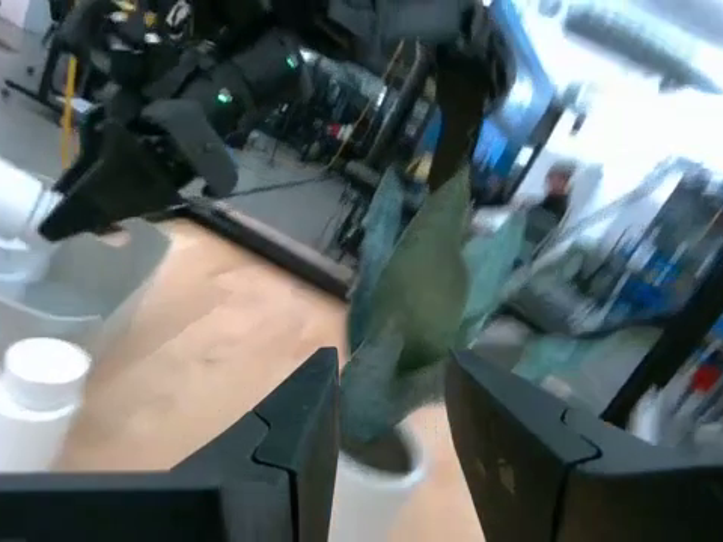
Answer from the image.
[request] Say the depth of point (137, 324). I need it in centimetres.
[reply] 42.4
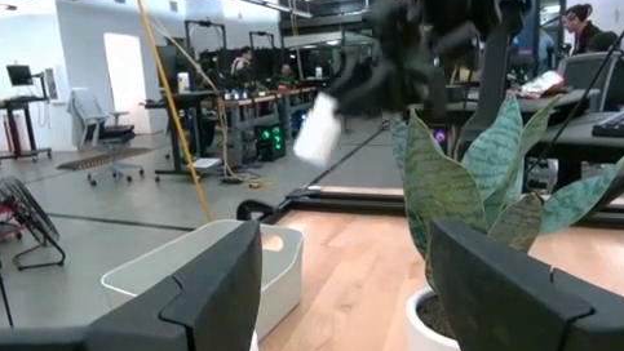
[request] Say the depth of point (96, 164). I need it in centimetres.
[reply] 510.1
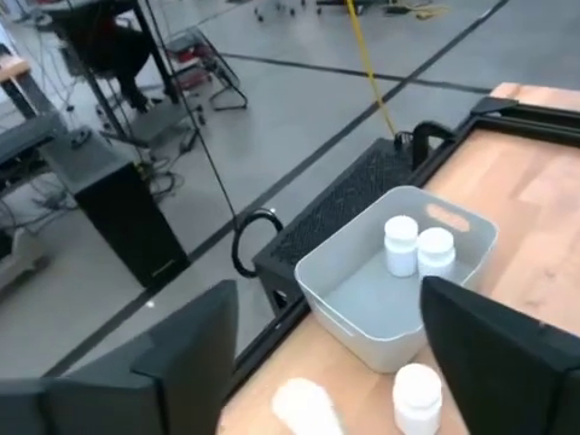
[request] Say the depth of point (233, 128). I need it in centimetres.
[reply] 269.2
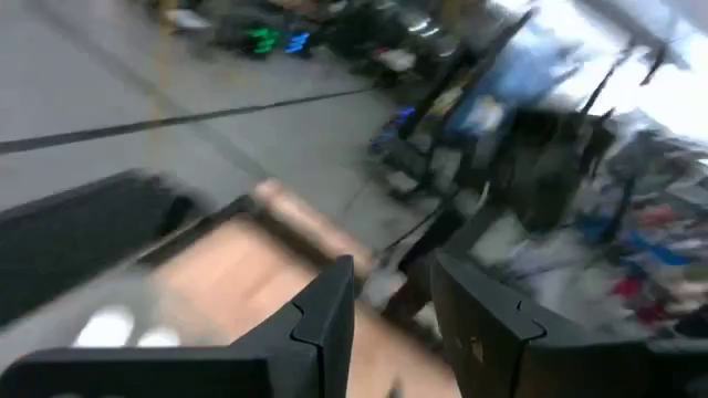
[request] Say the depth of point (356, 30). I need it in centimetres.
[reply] 506.8
